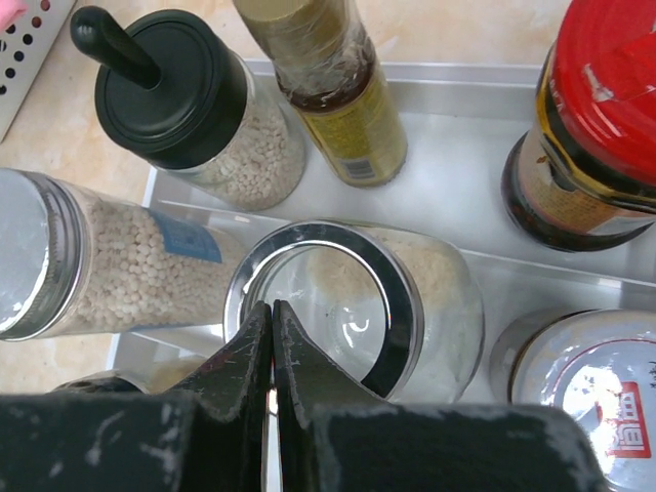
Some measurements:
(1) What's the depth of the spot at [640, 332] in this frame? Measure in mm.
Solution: 135 millimeters.
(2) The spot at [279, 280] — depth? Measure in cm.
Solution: Its depth is about 16.5 centimeters.
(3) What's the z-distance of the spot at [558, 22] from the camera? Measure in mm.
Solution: It's roughly 249 millimeters from the lens.
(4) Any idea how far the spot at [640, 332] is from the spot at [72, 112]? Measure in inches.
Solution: roughly 14.7 inches
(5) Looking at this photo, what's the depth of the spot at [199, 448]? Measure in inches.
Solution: Close to 1.5 inches.
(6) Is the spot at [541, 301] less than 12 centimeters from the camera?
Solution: No.
